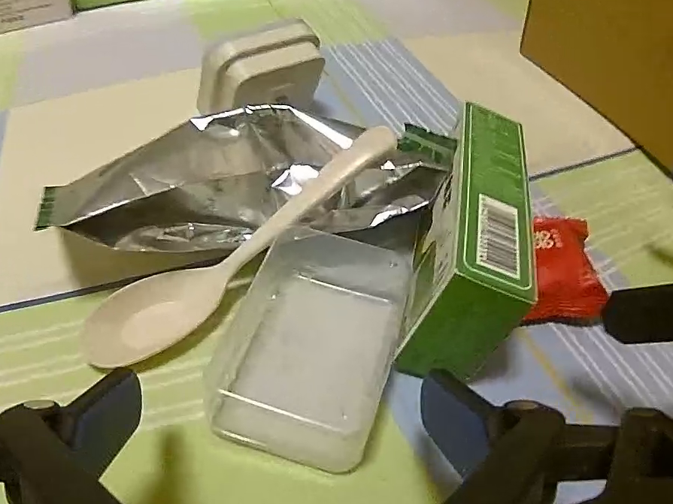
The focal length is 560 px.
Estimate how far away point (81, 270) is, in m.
0.239
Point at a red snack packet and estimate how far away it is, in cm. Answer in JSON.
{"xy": [563, 267], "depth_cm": 21.7}
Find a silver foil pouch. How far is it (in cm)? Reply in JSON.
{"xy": [201, 185], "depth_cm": 22.4}
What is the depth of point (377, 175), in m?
0.234
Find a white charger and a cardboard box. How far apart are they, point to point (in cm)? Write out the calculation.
White charger: pixel (261, 67), depth ≈ 26.5 cm
Cardboard box: pixel (668, 64), depth ≈ 27.3 cm
Difference in the image plane ≈ 24.9 cm
Depth difference = 27.3 - 26.5 = 0.8 cm
Straight-line distance = sqrt(difference in the image plane^2 + depth difference^2) = sqrt(24.9^2 + 0.8^2) = 24.9 cm
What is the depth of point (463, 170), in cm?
20.4
